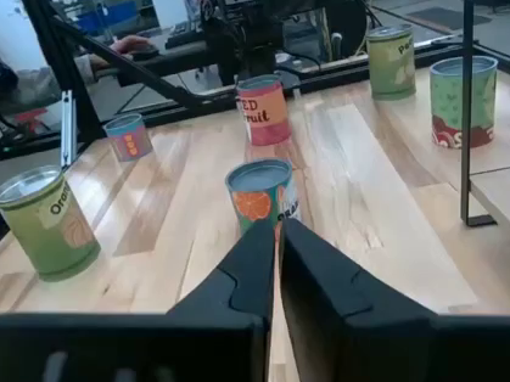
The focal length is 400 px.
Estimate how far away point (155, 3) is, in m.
3.520
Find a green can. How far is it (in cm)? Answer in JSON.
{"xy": [34, 198], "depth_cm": 35.7}
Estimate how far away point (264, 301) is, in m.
0.062
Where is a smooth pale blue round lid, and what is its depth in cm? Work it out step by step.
Location: (259, 174)
Edge pixels: (225, 179), (292, 171)
Size in pixels = √((292 - 225)² + (179 - 171)²) = 67 px
Actual size ≈ 6.4 cm
Depth = focal length · actual size / size in pixels = 400 · 6.4 / 67 = 38.2 cm
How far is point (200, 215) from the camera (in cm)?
43.8
